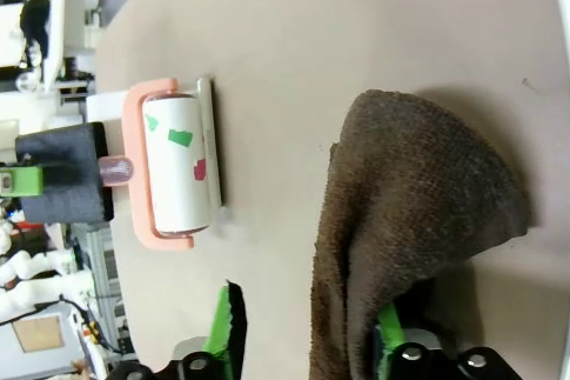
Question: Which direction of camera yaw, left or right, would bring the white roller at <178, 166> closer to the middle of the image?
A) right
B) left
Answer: B) left

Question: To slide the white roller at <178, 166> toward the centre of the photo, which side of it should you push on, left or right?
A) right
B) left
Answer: B) left

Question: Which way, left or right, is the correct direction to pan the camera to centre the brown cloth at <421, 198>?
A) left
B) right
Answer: B) right

